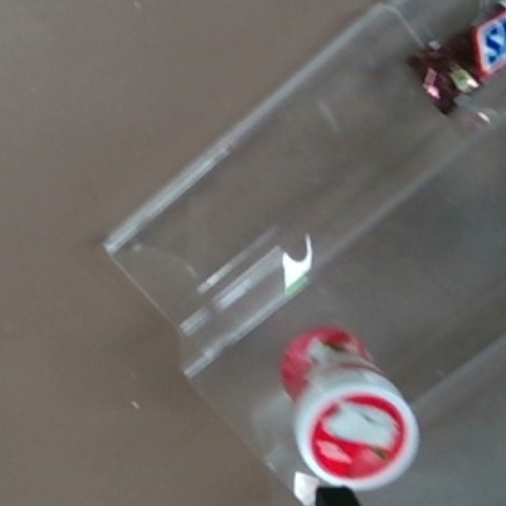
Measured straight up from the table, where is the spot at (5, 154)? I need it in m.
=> 0.000 m
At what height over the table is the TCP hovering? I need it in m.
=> 0.332 m
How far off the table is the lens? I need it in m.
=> 0.470 m
